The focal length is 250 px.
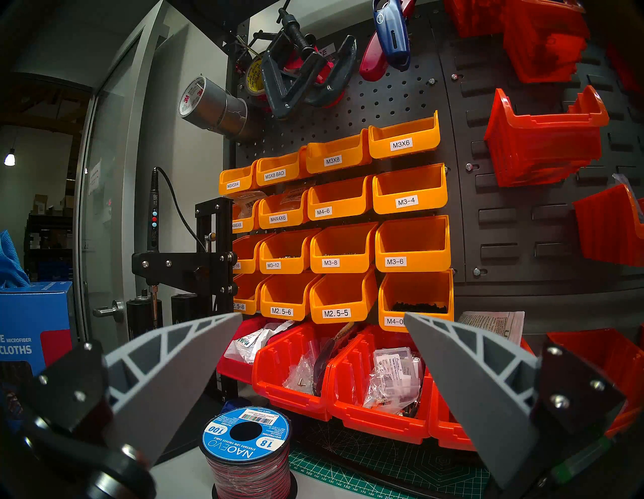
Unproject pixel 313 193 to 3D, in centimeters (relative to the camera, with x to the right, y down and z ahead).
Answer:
(-1.2, -8.8, 37.7)

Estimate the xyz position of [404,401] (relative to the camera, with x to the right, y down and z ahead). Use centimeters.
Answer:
(9.6, 17.2, 26.2)

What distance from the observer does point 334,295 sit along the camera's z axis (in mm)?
391

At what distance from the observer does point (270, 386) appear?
275mm

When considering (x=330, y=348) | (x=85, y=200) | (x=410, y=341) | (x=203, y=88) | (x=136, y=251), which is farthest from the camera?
(x=85, y=200)

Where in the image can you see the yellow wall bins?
[343, 249]

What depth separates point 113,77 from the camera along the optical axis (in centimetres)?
113.8

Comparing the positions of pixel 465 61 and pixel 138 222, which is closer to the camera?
pixel 465 61

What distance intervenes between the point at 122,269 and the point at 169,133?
0.551 meters

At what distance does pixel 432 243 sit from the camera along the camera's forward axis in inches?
13.59

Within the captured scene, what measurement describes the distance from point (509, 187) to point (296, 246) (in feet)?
1.113

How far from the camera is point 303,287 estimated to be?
0.425 metres

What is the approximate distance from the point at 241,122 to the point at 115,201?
704mm

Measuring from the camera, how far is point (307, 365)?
0.309 metres

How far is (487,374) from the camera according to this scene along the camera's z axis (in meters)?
0.060

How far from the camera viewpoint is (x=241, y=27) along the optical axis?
588 millimetres

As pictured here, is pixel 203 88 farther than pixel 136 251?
No

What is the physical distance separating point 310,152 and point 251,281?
0.829 feet
